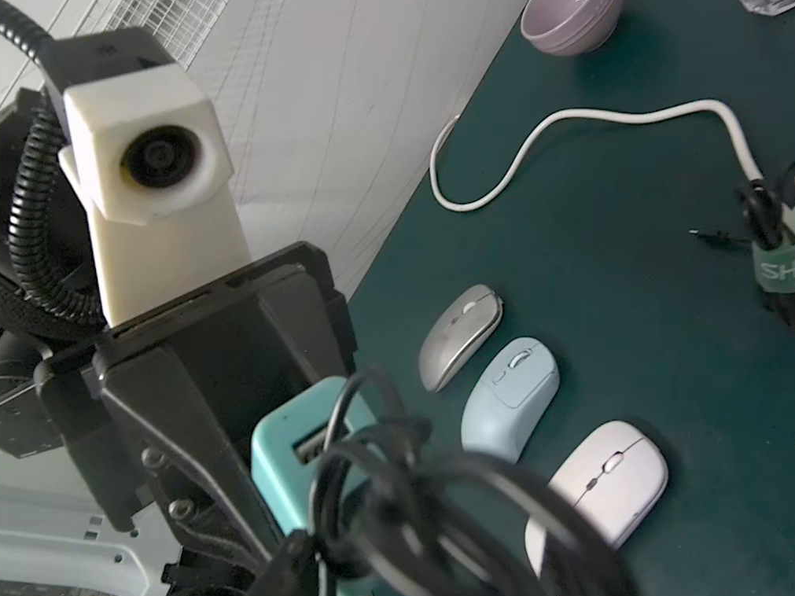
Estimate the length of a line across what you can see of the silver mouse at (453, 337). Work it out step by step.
Actual size ≈ 10.5 cm
Edges: (420, 376), (494, 293)
Apparent size = √((494 - 420)² + (376 - 293)²) = 111 px
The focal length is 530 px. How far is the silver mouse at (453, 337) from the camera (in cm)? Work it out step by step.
Depth = focal length · actual size / apparent size = 530 · 10.5 / 111 = 50.1 cm
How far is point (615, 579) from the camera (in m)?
0.065
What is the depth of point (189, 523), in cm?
17.0
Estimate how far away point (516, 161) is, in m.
0.599
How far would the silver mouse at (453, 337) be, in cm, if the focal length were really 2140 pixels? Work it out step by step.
Depth = focal length · actual size / apparent size = 2140 · 10.5 / 111 = 202.4 cm
